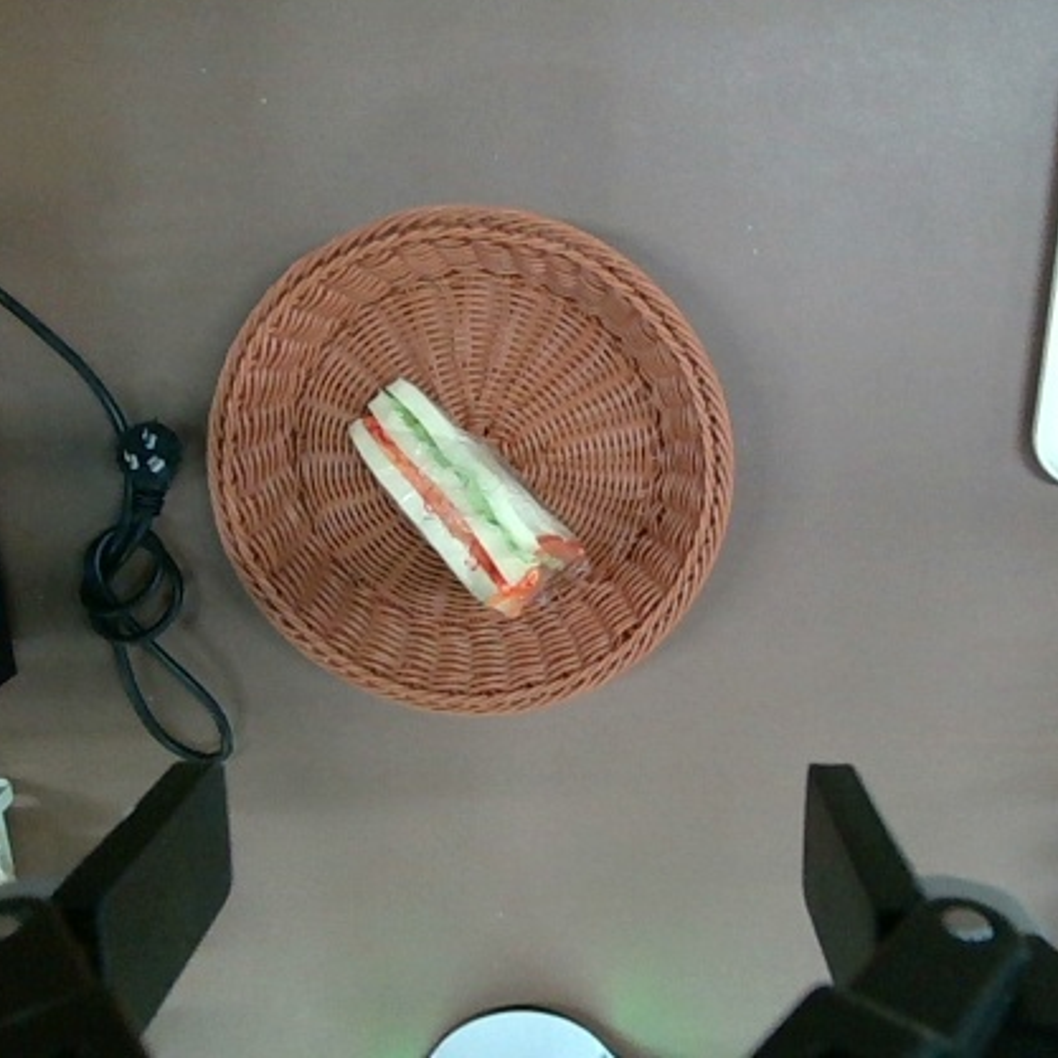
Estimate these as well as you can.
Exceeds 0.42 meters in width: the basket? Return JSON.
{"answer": false}

